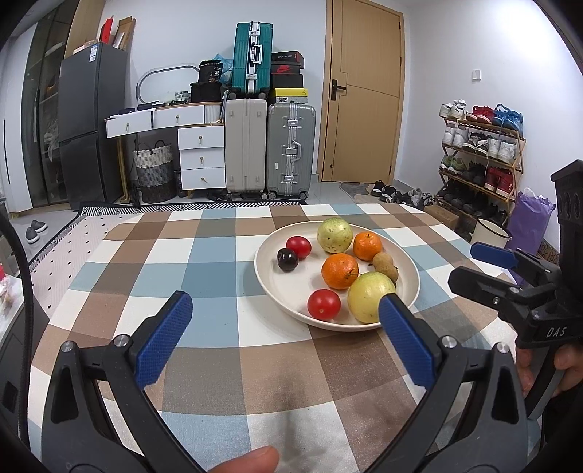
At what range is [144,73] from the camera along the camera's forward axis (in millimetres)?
1359

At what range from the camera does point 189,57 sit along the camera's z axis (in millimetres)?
1389

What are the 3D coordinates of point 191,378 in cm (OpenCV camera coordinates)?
(-7.5, 12.0, 13.7)

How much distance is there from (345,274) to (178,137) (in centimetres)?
155.7

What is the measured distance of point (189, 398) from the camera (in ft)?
0.397

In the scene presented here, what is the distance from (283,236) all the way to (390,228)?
22.0 centimetres

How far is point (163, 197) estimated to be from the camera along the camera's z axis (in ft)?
5.129

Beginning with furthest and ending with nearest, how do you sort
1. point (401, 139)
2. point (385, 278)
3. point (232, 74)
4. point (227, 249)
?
1. point (401, 139)
2. point (232, 74)
3. point (227, 249)
4. point (385, 278)

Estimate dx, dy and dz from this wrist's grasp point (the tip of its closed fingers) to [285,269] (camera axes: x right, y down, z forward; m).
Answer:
(0.001, 0.013, 0.129)

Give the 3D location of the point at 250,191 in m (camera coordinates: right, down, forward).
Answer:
(-0.263, -0.274, 1.669)

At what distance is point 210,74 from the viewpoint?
1235 mm

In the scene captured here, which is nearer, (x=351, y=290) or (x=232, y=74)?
(x=351, y=290)

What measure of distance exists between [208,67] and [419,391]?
179.2 centimetres

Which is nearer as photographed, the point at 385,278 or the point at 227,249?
the point at 385,278

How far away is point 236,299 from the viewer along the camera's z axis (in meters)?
0.224

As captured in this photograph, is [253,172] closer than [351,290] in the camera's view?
No

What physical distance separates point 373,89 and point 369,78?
0.393ft

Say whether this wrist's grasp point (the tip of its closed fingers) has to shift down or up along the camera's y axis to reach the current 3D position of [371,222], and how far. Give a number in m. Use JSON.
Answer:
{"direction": "up", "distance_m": 0.045}

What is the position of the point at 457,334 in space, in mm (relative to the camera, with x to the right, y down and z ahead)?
(190, 118, 171)

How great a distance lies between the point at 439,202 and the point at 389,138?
1.019 m

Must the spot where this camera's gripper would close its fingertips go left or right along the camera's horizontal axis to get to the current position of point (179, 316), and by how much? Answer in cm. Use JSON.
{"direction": "left", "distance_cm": 4.9}

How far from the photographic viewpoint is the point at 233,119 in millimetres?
1387

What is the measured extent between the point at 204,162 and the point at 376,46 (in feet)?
6.778

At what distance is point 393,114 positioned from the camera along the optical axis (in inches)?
77.56

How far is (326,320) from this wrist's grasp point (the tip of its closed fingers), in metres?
0.088

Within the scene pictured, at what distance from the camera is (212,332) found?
183 mm

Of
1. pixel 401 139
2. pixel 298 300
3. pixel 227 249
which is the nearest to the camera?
pixel 298 300
